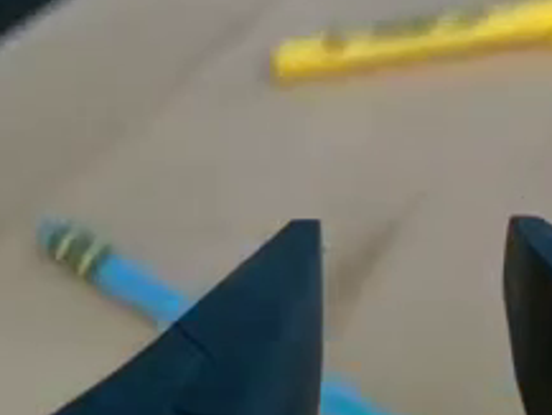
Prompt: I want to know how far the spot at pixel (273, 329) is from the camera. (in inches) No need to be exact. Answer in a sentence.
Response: By my estimate, the spot at pixel (273, 329) is 3 inches from the camera.

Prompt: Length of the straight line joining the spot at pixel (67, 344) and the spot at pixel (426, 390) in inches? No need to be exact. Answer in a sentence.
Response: Measured in 3D, the distance from the spot at pixel (67, 344) to the spot at pixel (426, 390) is 3 inches.

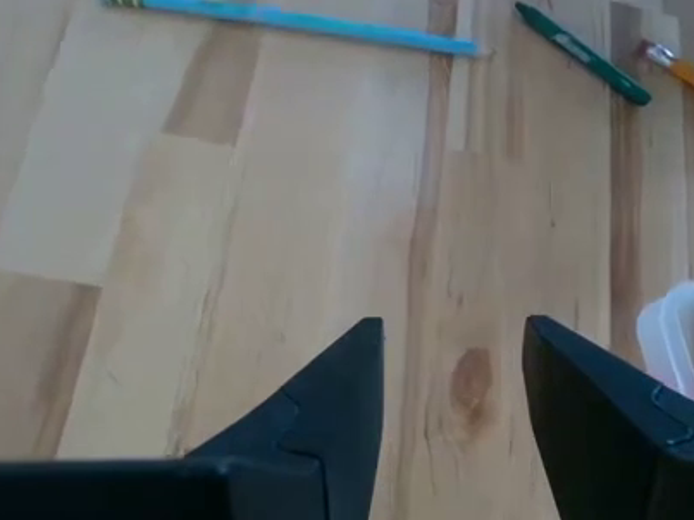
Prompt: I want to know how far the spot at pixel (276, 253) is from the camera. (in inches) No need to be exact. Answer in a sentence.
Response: By my estimate, the spot at pixel (276, 253) is 9 inches from the camera.

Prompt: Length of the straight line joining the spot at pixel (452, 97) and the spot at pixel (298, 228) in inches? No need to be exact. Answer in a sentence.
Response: Measured in 3D, the distance from the spot at pixel (452, 97) to the spot at pixel (298, 228) is 4 inches.

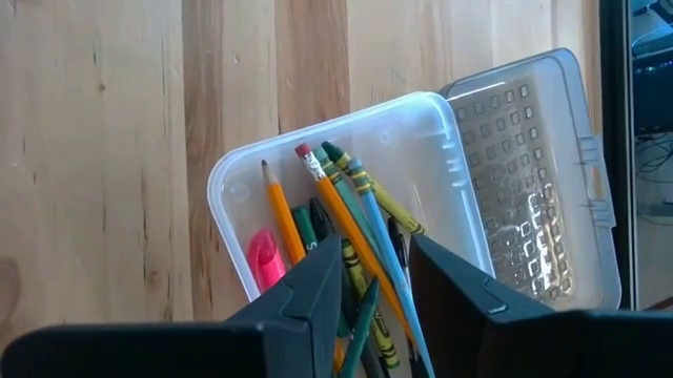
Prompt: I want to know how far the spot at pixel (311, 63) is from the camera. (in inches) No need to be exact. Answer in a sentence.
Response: By my estimate, the spot at pixel (311, 63) is 7 inches from the camera.

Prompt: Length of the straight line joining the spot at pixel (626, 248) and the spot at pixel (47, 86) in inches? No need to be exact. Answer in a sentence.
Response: Measured in 3D, the distance from the spot at pixel (626, 248) to the spot at pixel (47, 86) is 19 inches.

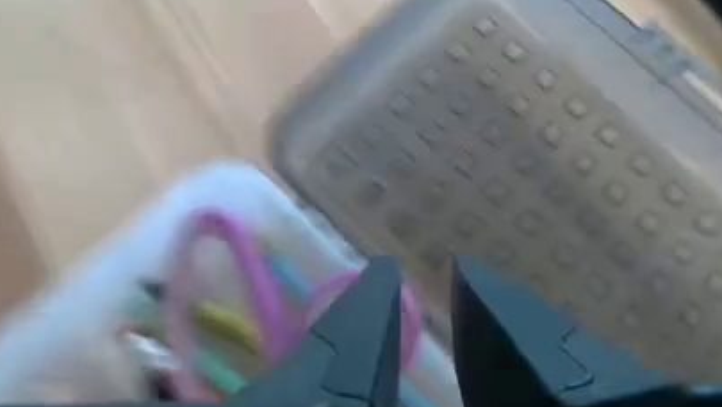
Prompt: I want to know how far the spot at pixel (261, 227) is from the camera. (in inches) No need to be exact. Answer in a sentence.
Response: By my estimate, the spot at pixel (261, 227) is 8 inches from the camera.

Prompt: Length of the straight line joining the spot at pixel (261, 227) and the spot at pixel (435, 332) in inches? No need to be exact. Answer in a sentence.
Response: Measured in 3D, the distance from the spot at pixel (261, 227) to the spot at pixel (435, 332) is 3 inches.

